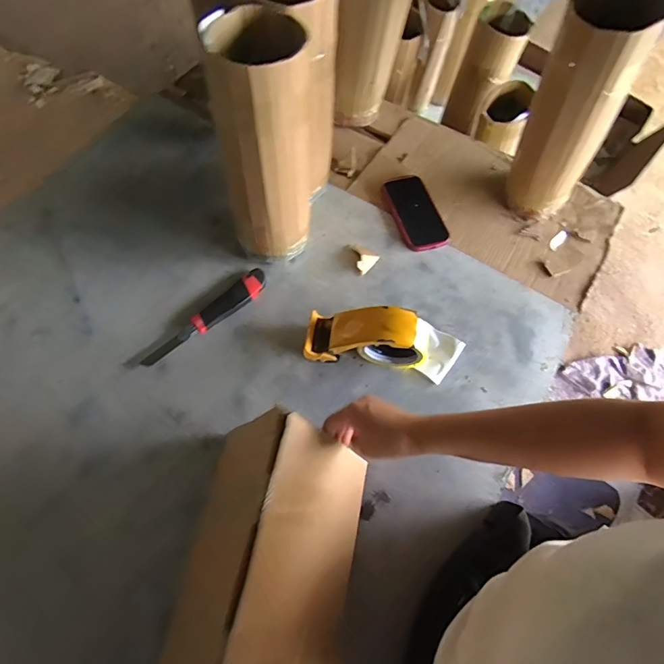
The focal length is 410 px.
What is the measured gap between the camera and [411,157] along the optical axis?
78.5cm

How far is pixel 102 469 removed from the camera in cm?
54.5

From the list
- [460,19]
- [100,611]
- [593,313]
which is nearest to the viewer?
[100,611]

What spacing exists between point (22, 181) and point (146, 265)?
1.413 metres

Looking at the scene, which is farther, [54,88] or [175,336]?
[54,88]

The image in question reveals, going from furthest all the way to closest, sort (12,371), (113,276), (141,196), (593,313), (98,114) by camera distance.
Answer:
(98,114) → (593,313) → (141,196) → (113,276) → (12,371)

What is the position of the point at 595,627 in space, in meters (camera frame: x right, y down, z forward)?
(0.111, 0.125, 0.173)

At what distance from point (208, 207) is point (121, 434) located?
0.415 m

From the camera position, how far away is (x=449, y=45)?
112.0 cm

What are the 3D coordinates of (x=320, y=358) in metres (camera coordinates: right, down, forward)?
(-0.017, 0.038, 0.590)

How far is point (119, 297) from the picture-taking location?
65.2 centimetres

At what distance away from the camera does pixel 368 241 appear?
0.709m

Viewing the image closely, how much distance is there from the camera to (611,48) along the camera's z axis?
44.9 centimetres

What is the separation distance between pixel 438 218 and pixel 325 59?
1.028 feet

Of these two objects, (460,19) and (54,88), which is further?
(54,88)

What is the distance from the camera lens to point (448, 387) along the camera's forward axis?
601 mm

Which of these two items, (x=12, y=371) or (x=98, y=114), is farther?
(x=98, y=114)

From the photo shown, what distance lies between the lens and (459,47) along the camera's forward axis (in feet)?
3.661

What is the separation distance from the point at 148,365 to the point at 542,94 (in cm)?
67.0

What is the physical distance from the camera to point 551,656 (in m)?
0.179

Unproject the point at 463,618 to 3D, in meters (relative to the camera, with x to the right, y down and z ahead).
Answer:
(0.103, 0.224, 0.321)

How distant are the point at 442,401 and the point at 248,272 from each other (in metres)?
0.363

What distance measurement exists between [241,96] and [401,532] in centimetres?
54.1
